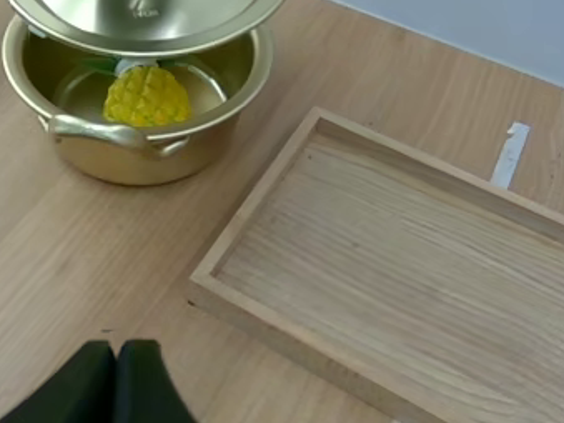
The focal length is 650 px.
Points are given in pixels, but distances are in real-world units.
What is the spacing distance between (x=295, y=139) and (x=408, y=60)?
149mm

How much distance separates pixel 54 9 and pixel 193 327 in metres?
0.19

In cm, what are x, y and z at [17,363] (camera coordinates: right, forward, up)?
(-14.0, 32.9, -8.1)

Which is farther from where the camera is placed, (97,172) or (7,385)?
(97,172)

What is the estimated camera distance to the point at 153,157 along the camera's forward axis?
14.20 inches

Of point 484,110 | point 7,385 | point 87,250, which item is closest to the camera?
point 7,385

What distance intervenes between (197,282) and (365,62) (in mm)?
248

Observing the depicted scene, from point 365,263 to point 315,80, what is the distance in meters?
0.17

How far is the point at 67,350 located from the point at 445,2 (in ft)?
1.24

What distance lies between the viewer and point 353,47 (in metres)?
0.52

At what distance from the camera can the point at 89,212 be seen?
39.3cm

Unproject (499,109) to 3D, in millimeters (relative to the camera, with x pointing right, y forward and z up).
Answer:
(157, 496, 75)

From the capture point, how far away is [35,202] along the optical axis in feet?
1.28

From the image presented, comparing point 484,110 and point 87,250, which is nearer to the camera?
point 87,250

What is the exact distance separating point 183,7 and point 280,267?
15.6cm

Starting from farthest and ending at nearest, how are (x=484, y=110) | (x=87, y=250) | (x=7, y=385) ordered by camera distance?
(x=484, y=110) → (x=87, y=250) → (x=7, y=385)

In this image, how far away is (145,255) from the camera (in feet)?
1.25

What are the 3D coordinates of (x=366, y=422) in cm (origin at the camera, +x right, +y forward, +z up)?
(4.2, 34.2, -10.7)

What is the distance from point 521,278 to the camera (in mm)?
399

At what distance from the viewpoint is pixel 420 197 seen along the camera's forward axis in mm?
425

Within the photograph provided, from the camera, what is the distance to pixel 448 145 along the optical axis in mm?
467

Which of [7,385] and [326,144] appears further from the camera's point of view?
[326,144]

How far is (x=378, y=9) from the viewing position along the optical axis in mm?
541
